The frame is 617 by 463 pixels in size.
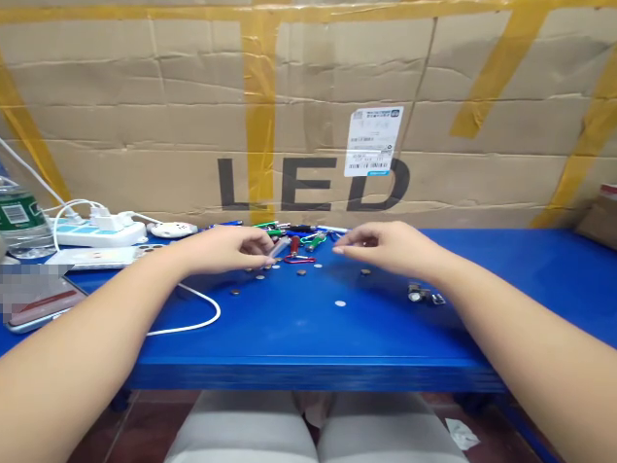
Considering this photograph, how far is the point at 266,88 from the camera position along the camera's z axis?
47.6 cm

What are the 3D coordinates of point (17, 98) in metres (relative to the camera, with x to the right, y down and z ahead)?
(-0.430, -0.261, 0.426)

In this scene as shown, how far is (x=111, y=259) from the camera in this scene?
0.380m

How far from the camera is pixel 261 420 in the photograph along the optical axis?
0.396m

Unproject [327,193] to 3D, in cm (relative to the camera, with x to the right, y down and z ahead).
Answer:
(2.9, -8.7, 58.0)

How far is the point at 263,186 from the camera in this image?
1.816 ft

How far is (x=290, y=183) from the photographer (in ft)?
1.838

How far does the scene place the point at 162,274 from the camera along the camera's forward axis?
25.4 centimetres

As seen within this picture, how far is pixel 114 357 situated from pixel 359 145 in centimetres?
51.2

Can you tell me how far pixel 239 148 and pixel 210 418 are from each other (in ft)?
1.803

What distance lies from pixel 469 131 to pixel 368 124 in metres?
0.157

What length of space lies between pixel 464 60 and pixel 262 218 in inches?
15.82

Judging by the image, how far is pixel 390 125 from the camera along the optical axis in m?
0.532

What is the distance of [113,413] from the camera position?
811 millimetres

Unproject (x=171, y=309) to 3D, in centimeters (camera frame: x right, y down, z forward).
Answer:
(-15.7, 11.8, 32.0)

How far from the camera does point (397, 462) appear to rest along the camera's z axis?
0.351m

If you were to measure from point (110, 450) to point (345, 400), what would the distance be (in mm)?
817
